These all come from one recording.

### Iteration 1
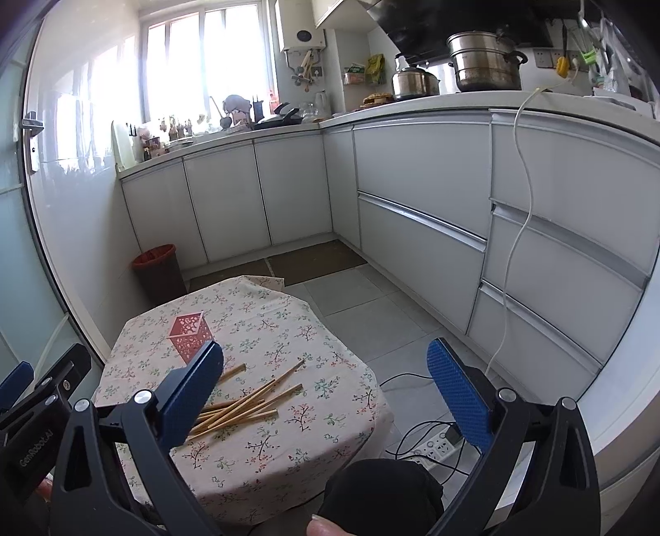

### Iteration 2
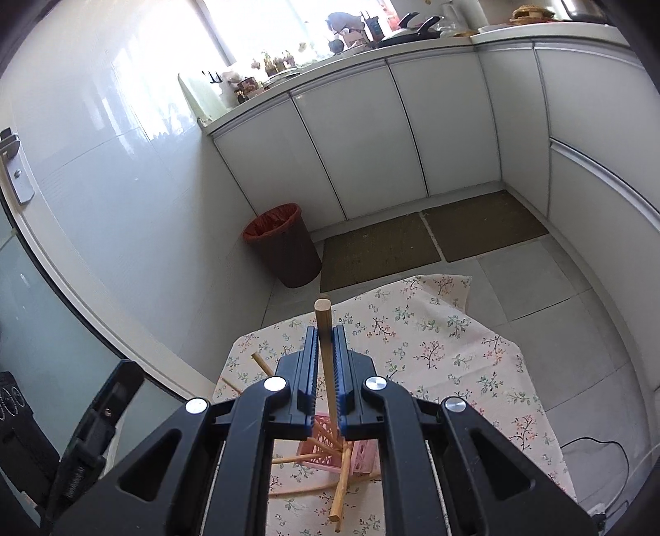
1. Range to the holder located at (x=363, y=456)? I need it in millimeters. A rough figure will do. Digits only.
262
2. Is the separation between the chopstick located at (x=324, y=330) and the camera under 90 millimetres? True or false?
False.
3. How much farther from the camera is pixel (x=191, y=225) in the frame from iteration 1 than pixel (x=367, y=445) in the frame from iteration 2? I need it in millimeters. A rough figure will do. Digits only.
1012
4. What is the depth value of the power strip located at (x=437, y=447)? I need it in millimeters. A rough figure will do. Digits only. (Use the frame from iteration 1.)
468
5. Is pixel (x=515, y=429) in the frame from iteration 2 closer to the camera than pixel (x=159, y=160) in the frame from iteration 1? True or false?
True.
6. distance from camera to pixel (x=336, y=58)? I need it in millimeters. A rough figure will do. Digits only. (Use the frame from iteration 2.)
1068
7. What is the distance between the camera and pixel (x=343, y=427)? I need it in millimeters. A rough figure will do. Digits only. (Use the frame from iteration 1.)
358
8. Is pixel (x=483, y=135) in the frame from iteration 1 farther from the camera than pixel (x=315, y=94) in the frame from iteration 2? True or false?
False.
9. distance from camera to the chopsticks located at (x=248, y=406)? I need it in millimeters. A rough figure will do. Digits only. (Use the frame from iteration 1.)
408
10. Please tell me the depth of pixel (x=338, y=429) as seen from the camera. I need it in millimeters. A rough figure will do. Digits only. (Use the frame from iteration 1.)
356
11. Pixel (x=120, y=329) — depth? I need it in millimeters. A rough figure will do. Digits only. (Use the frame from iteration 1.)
810
